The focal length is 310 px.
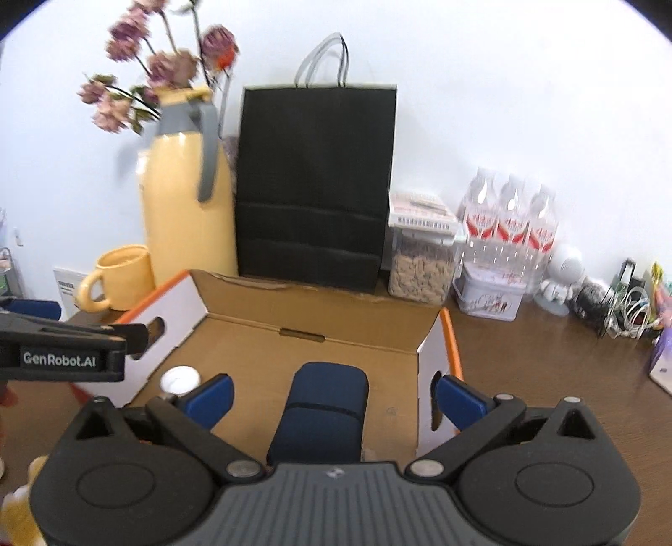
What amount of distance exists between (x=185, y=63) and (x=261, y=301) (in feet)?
1.23

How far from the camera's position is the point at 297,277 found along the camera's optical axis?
53.0 cm

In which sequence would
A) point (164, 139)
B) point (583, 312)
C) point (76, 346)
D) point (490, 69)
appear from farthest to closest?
point (583, 312) → point (490, 69) → point (164, 139) → point (76, 346)

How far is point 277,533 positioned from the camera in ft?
0.13

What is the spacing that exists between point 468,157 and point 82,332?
1.910ft

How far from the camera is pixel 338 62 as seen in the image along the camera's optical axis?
440mm

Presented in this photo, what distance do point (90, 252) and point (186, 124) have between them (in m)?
0.75

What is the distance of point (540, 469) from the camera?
4.7 cm

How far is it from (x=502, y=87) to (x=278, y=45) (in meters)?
0.42

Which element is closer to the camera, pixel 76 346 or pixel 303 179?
pixel 76 346

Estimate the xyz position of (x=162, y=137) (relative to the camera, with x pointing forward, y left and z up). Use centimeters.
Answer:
(33.0, 23.6, 22.3)

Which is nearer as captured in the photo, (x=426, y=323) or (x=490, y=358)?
(x=426, y=323)

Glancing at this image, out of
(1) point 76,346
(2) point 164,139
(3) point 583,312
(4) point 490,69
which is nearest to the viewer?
(1) point 76,346

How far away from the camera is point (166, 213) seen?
360mm

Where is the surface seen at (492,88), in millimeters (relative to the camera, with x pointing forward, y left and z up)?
(406, -275, 380)

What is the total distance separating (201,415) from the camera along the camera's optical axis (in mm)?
101

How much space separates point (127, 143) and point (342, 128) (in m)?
0.59

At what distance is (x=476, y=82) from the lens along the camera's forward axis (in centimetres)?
40.7

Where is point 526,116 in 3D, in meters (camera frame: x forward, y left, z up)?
(0.413, -0.342, 0.337)

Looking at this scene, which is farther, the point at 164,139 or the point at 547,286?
the point at 547,286

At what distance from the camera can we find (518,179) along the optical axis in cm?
46.1

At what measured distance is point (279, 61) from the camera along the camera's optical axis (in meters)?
0.45

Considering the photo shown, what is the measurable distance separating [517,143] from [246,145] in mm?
476
